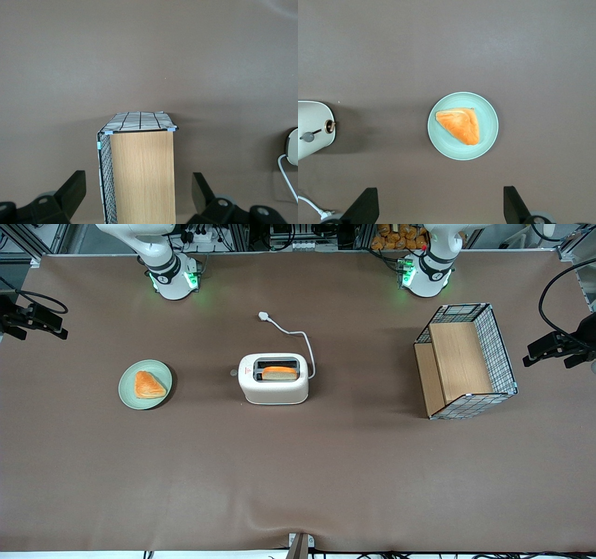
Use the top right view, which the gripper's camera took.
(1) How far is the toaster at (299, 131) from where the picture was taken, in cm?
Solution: 49.9 cm.
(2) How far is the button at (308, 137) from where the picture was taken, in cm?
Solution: 49.9 cm.
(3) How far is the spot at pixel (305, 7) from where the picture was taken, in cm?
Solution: 59.0 cm.
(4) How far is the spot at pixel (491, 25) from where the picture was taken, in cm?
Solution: 57.1 cm.
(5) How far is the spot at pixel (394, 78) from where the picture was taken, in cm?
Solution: 61.2 cm.
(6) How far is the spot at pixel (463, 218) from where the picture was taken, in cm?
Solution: 68.1 cm.
